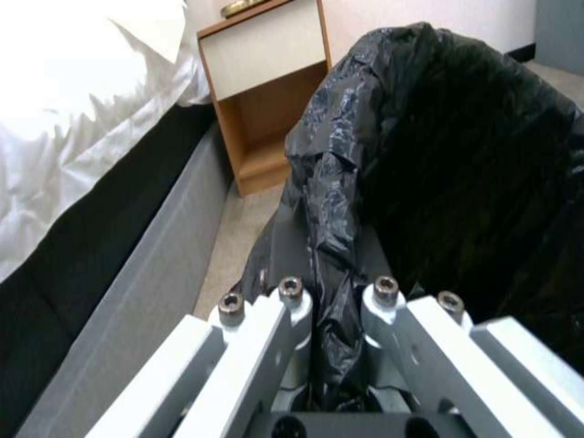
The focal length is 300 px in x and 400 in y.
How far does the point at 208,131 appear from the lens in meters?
1.125

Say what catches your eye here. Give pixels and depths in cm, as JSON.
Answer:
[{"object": "liner", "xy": [331, 243], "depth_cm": 9.7}]

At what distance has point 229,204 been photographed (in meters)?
1.103

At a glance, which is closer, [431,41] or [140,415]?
[140,415]

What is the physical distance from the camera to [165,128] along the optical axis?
0.815m

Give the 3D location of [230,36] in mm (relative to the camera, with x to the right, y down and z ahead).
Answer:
(-186, -420, 908)

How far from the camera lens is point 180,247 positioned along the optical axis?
0.709 metres

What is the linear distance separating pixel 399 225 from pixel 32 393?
45.6 centimetres

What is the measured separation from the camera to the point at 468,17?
1170 mm

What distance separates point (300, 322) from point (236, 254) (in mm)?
787

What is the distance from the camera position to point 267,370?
0.245 feet

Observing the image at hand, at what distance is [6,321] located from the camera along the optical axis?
0.348 metres

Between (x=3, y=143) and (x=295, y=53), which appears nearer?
(x=3, y=143)

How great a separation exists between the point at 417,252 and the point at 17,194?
16.54 inches

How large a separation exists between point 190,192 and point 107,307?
0.372m

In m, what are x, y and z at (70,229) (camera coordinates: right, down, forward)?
(-0.344, 0.013, 0.456)

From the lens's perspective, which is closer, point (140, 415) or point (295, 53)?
point (140, 415)

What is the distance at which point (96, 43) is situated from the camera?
517 millimetres
